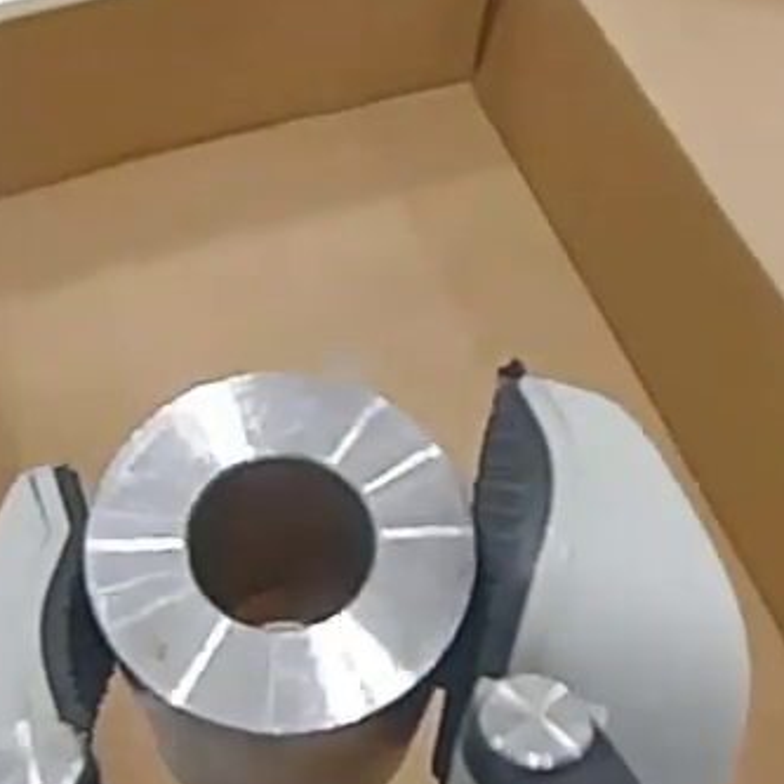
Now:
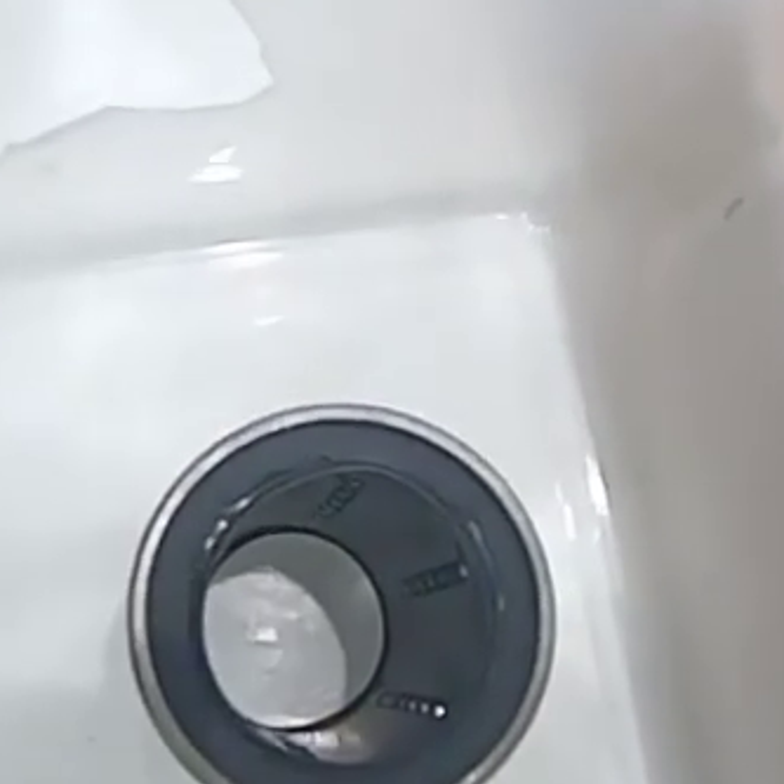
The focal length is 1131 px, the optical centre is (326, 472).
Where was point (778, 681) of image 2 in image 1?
out of view
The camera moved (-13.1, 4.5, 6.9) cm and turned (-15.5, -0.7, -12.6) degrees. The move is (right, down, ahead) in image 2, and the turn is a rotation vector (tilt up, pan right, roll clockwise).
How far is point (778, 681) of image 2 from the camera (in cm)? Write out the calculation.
In image 1: out of view, so can't triangulate
Estimated depth ≈ 17.2 cm
